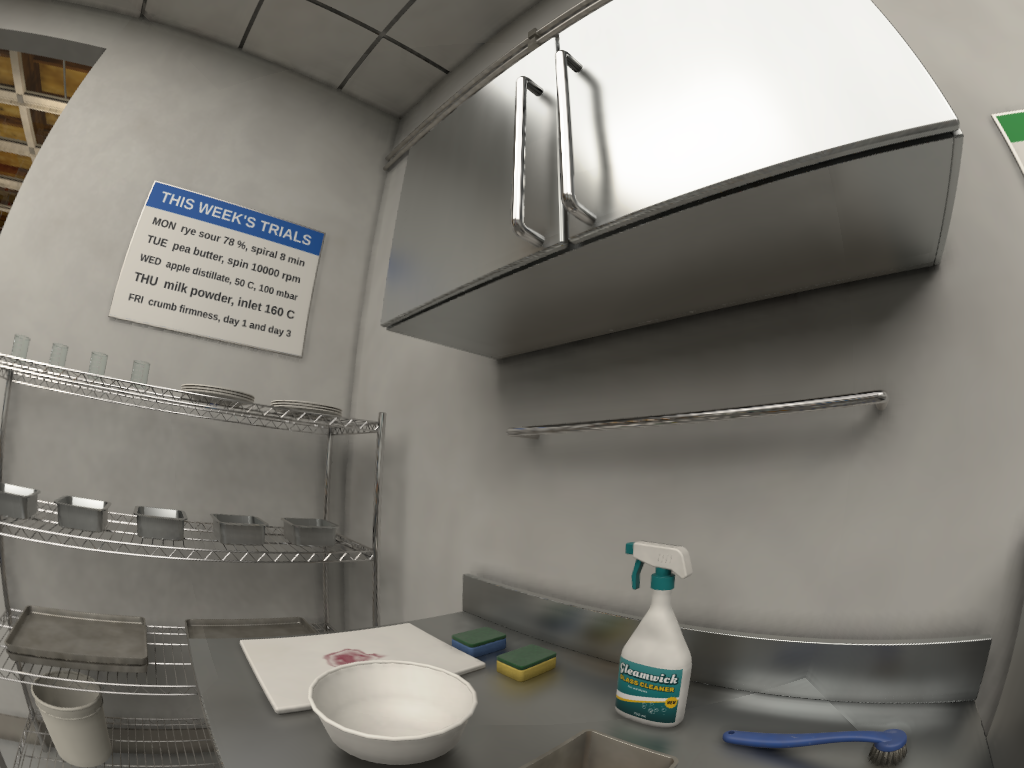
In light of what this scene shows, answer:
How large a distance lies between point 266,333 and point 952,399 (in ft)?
6.387

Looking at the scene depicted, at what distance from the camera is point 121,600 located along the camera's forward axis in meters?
0.941

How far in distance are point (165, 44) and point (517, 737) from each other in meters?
2.682

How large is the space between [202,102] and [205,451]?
4.942 ft

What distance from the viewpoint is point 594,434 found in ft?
2.824

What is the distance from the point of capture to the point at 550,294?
69.5cm

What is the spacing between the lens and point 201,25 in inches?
45.78

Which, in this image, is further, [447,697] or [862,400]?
[447,697]

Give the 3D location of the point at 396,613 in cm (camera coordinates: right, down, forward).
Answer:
(-38.5, 76.4, 127.5)

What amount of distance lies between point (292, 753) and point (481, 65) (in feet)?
7.129

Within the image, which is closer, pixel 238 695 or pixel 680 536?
pixel 238 695

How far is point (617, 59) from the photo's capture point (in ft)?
1.691

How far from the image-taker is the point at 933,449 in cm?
40.8

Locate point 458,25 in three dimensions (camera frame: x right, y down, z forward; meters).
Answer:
(-0.237, -1.588, 1.457)

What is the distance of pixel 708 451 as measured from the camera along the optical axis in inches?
26.86

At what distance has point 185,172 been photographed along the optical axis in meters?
1.261

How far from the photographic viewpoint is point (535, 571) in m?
0.904

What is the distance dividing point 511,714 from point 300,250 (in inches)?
69.78

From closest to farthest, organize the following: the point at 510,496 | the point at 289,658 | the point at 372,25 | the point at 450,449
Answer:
the point at 289,658 → the point at 510,496 → the point at 450,449 → the point at 372,25

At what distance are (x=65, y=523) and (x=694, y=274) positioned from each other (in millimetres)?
1485

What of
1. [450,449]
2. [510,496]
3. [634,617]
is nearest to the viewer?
[634,617]

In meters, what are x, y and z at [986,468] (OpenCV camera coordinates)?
(0.665, 0.118, 0.337)

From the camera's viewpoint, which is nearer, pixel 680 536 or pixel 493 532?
pixel 680 536
